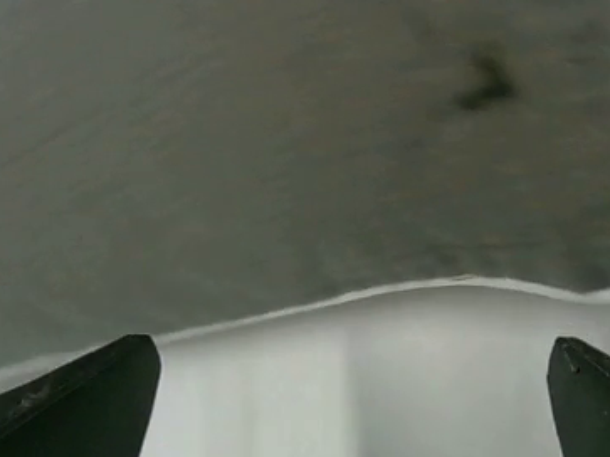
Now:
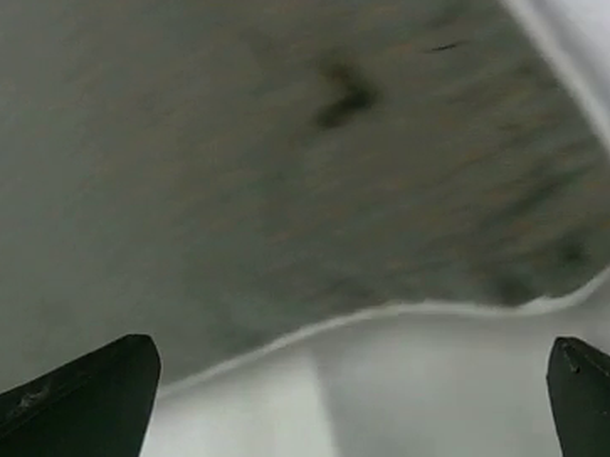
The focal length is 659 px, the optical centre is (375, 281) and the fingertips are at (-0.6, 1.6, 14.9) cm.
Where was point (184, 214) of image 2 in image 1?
[303, 164]
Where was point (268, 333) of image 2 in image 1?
[345, 285]
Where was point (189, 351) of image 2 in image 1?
[264, 291]
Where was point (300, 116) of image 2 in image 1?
[441, 96]
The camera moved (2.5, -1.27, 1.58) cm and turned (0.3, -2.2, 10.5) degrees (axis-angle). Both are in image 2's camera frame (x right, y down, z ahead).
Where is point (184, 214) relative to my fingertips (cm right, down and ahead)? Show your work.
Same point in image 1: (303, 164)
Lens distortion: small
Corrected for the turn = (303, 164) rotated by (-0.3, 2.2, -10.5) degrees = (309, 181)
Parallax in x = 309 - 184 = 125 px
Pixels from centre = 309 - 375 = -66 px
Depth = (focal length * move right - pixels from centre * move ahead) / parallax = (659 * 2.5 - (-66) * 1.58) / 125 = (1647.5 - (-104.28)) / 125 = 1751.78 / 125 = 14.0 cm
Right of the camera = (x - centre x) * depth / focal length = (184 - 375) * 14.0 / 659 = -4.1 cm
Down from the camera = (y - centre y) * depth / focal length = (214 - 281) * 14.0 / 659 = -1.4 cm
From the fingertips = (right, down, depth) - fingertips = (-4.1, -1.4, 14.0) - (-0.6, 1.6, 14.9) = (-3.5, -3.0, -0.9) cm
Between the fingers? no
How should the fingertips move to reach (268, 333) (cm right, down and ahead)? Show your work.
Same point in image 1: (345, 285)
Lens distortion: small
Corrected for the turn = (345, 285) rotated by (-0.3, 2.2, -10.5) degrees = (372, 292)
Parallax in x = 372 - 268 = 104 px
Pixels from centre = 372 - 375 = -3 px
Depth = (focal length * move right - pixels from centre * move ahead) / parallax = (659 * 2.5 - (-3) * 1.58) / 104 = (1647.5 - (-4.74)) / 104 = 1652.24 / 104 = 15.9 cm
Right of the camera = (x - centre x) * depth / focal length = (268 - 375) * 15.9 / 659 = -2.6 cm
Down from the camera = (y - centre y) * depth / focal length = (333 - 281) * 15.9 / 659 = 1.3 cm
From the fingertips = (right, down, depth) - fingertips = (-2.6, 1.3, 15.9) - (-0.6, 1.6, 14.9) = (-2.0, -0.3, 1.0) cm
Between the fingers? maybe
